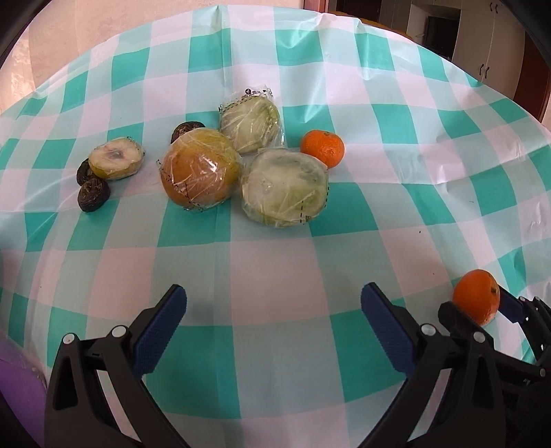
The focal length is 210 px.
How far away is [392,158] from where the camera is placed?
0.689 feet

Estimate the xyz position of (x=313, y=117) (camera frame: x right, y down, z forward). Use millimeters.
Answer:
(44, -126, 219)

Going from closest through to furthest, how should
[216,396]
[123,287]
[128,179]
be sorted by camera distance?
1. [216,396]
2. [123,287]
3. [128,179]

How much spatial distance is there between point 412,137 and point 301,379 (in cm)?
28.0

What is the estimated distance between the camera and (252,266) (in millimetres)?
134

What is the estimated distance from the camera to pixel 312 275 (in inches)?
5.19

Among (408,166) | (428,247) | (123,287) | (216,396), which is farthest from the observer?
(408,166)

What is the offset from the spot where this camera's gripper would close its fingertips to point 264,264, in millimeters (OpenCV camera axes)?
(-6, -10, 5)

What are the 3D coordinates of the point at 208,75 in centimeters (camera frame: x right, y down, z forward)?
(-7.8, -17.8, 19.5)

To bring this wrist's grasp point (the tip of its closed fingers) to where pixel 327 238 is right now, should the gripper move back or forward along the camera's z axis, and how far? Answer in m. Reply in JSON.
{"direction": "forward", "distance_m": 0.019}

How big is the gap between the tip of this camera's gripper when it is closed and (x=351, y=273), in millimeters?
51

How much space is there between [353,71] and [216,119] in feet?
0.60

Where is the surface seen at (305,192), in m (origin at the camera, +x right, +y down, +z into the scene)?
(0.020, -0.022, 0.134)

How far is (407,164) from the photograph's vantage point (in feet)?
0.68

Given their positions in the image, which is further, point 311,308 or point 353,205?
point 353,205

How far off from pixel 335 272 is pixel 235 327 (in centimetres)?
7.2

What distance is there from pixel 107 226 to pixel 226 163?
0.410ft

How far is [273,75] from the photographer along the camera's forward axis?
8.01 inches

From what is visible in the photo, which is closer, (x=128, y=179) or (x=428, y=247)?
(x=428, y=247)

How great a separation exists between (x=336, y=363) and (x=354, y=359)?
0.038 feet

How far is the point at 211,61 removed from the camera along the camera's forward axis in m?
0.19

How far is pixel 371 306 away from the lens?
0.10 metres

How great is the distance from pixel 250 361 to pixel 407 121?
30.0 centimetres

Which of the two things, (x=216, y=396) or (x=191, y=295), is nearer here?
(x=216, y=396)

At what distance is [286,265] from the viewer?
0.14 metres

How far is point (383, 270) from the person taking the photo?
0.14 metres

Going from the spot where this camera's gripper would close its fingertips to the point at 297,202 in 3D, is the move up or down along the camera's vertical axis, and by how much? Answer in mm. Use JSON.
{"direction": "up", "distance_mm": 50}
